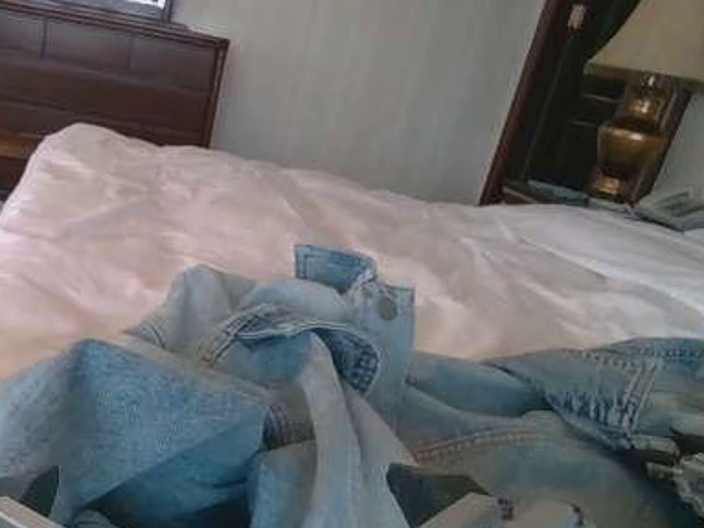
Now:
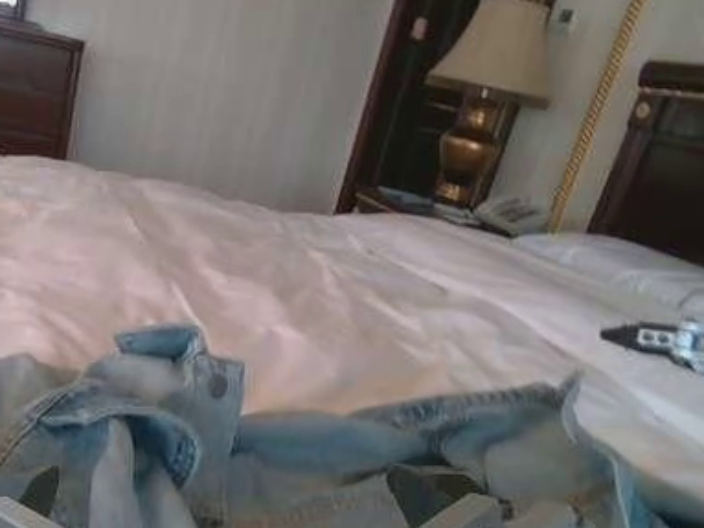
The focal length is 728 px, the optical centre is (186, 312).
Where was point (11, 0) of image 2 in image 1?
[159, 3]
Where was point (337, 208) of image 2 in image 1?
[482, 201]
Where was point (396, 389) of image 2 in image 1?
hidden
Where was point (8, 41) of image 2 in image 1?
[156, 41]
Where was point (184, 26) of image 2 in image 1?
[327, 22]
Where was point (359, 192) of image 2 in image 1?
[506, 186]
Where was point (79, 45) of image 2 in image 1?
[224, 43]
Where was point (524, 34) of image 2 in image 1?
[701, 15]
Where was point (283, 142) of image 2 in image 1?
[425, 137]
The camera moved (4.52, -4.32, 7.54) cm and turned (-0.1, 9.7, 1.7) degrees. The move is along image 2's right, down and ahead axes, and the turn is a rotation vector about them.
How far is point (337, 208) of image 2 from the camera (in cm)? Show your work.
Same point in image 1: (482, 201)
Lens distortion: small
With the camera's turn undone = (482, 201) rotated by (0.1, -9.7, -1.7) degrees = (343, 199)
Disparity in y = 199 - 208 = -9 px, too small to triangulate
Estimated depth: about 398.3 cm
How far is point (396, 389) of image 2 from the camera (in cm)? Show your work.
Same point in image 1: hidden, so can't triangulate
Estimated depth: about 81.0 cm
